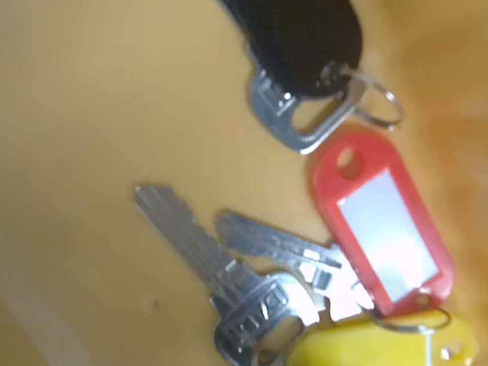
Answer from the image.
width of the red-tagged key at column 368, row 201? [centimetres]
Around 2.2 cm.
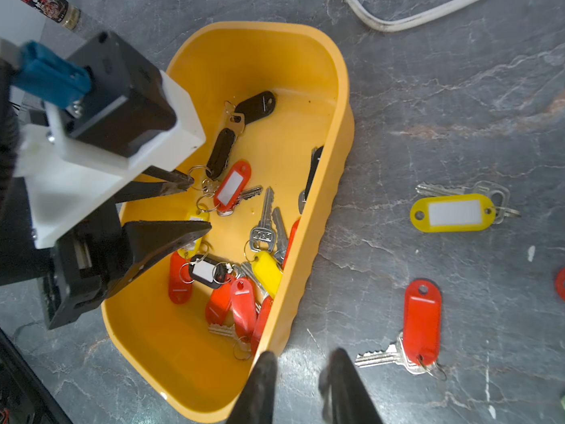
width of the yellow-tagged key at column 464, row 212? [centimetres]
Around 2.2 cm.
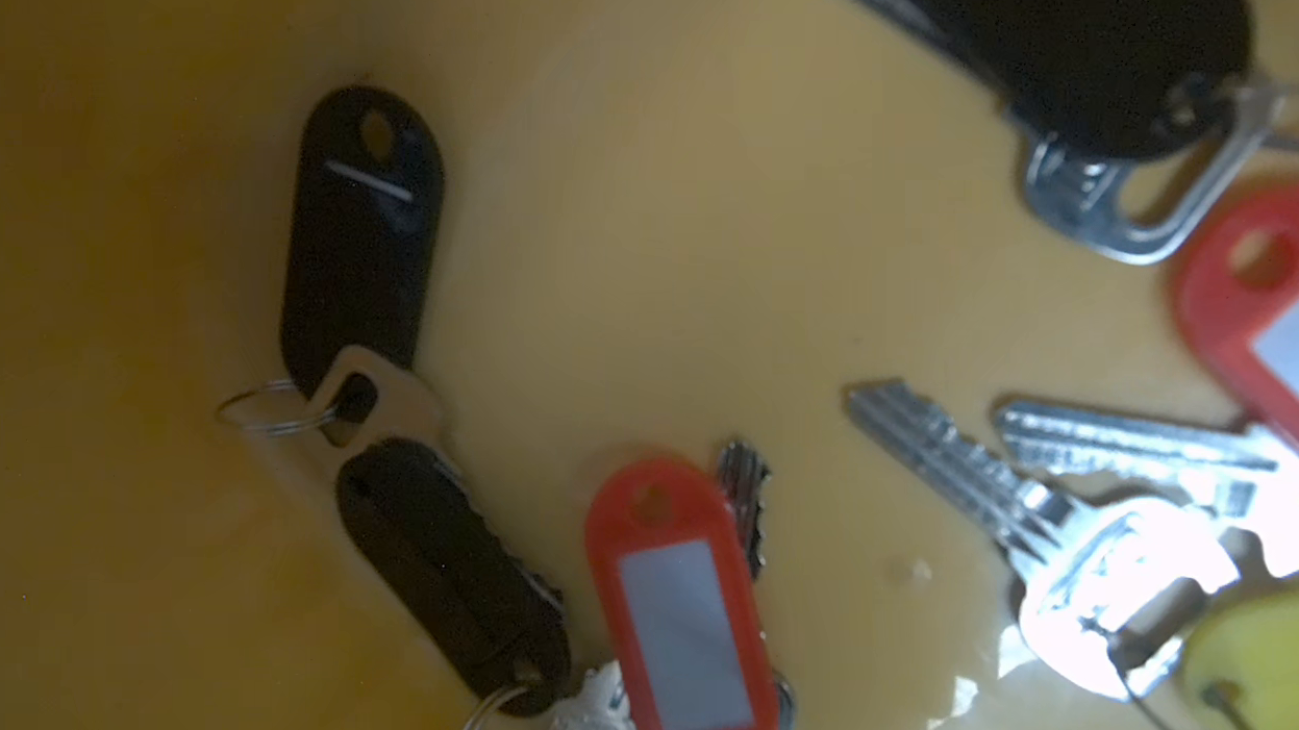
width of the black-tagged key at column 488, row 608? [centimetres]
Around 1.8 cm.
